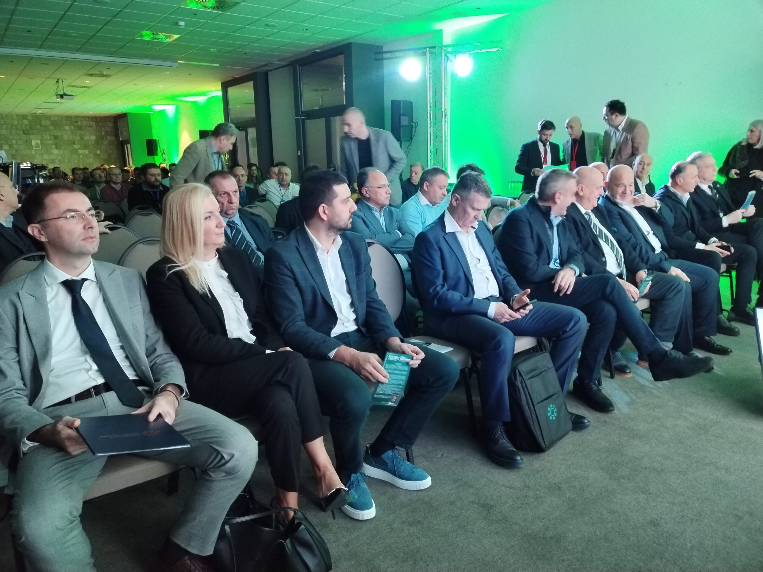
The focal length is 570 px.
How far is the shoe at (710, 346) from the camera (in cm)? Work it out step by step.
Opposite edges: (693, 338), (731, 352)
Real span across the view ≈ 28.4 cm
Span in pixels = √((731 - 693)² + (352 - 338)²) = 40 px
Distance = focal length · real span / span in pixels = 570 · 28.4 / 40 = 404.7 cm
